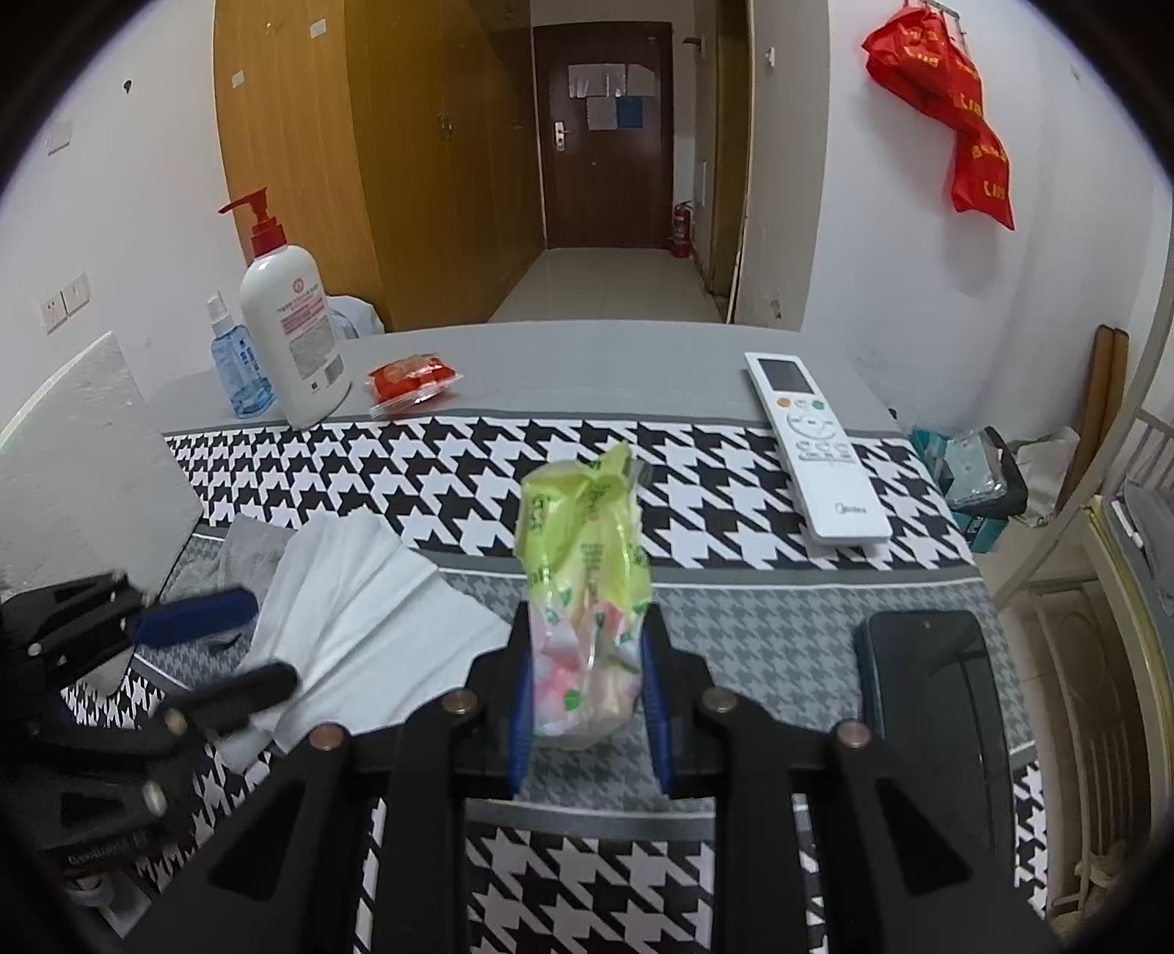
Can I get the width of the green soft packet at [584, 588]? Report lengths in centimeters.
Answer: roughly 3.2 cm
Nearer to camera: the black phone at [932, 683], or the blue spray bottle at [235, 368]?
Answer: the black phone
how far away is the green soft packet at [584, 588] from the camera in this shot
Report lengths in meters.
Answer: roughly 0.109 m
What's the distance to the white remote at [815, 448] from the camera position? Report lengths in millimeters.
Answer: roughly 241 mm
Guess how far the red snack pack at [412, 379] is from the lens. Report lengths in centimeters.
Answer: roughly 30.4 cm
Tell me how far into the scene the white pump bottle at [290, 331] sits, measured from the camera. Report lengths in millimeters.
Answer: roughly 264 mm
